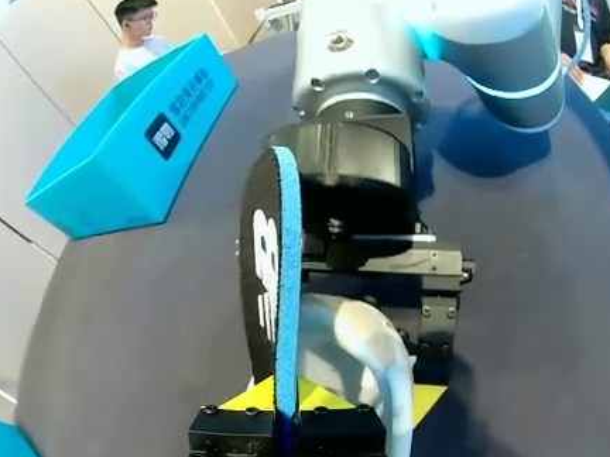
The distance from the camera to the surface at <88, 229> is 42 cm.
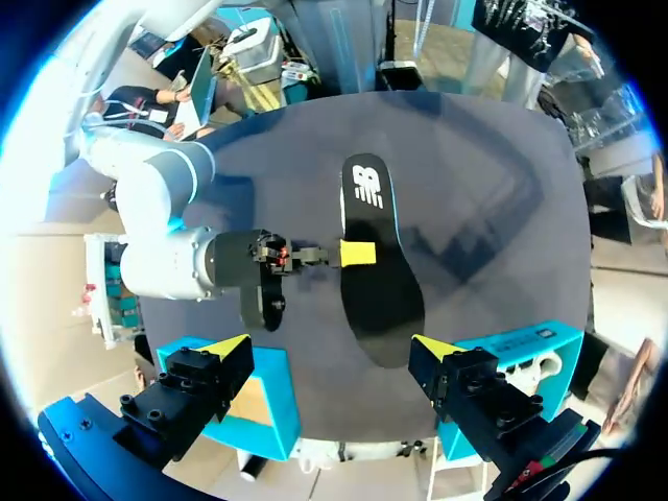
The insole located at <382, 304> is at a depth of 23 cm.
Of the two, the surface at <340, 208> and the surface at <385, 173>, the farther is the surface at <340, 208>.
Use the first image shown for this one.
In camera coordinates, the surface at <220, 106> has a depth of 51 cm.
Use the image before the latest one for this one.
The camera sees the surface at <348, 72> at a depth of 16 cm.
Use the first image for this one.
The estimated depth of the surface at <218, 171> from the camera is 40 cm.
